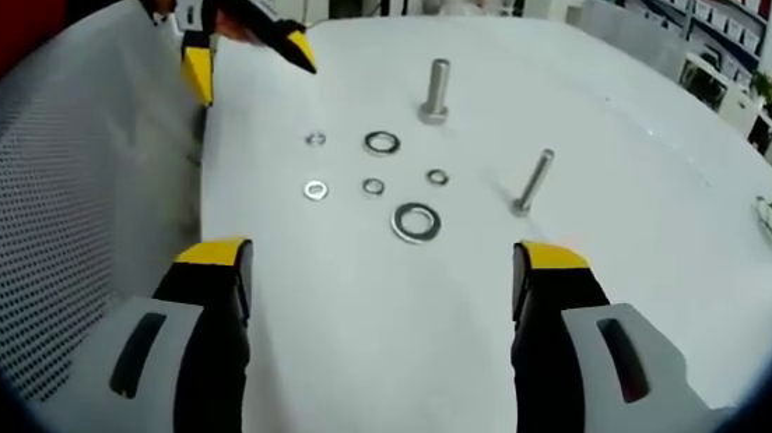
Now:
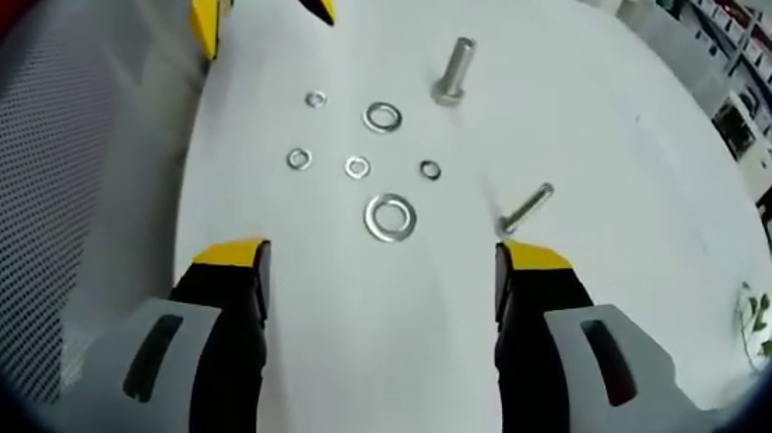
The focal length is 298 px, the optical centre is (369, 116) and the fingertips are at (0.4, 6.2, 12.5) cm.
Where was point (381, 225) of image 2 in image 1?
[407, 230]
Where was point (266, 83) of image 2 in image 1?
[265, 132]
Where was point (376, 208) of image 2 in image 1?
[401, 217]
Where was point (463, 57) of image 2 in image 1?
[441, 76]
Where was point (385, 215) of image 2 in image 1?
[410, 221]
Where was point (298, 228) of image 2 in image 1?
[330, 248]
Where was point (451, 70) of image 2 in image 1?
[432, 91]
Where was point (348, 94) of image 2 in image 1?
[344, 128]
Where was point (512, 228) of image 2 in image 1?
[527, 204]
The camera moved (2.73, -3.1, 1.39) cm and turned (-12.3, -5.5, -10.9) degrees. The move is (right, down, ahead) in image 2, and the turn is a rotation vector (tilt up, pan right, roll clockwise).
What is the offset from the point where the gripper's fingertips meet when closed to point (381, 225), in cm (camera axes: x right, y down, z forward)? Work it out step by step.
Match in image 1: (407, 230)
Lens distortion: small
Without the rotation = (407, 230) rotated by (12.3, 5.5, 10.9) degrees = (418, 170)
Shift in y = 170 − 225 = -55 px
Pixels from centre = 170 − 116 = 54 px
Depth = (focal length × move down − pixels from centre × move ahead) ÷ shift = (298 × (-3.1) − 54 × 1.39) ÷ (-55) = (-923.8 − 75.06) ÷ (-55) = -998.86 ÷ (-55) = 18.2 cm
Right of the camera ≈ 0.7 cm
Down from the camera ≈ 7.0 cm
Offset = (right, down, depth) − fingertips = (0.7, 7.0, 18.2) − (0.4, 6.2, 12.5) = (0.3, 0.8, 5.7) cm
Between the fingers? no
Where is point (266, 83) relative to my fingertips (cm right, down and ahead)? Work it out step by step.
Match in image 1: (265, 132)
Lens distortion: small
Without the rotation = (265, 132) rotated by (12.3, 5.5, 10.9) degrees = (299, 51)
Shift in x = 299 − 266 = 33 px
Pixels from centre = 299 − 369 = -70 px
Depth = (focal length × move right − pixels from centre × move ahead) ÷ shift = (298 × 2.73 − (-70) × 1.39) ÷ 33 = (813.54 − (-97.3)) ÷ 33 = 910.84 ÷ 33 = 27.6 cm
Right of the camera ≈ -10.1 cm
Down from the camera ≈ -3.3 cm
Offset = (right, down, depth) − fingertips = (-10.1, -3.3, 27.6) − (0.4, 6.2, 12.5) = (-10.5, -9.5, 15.1) cm
Between the fingers? no
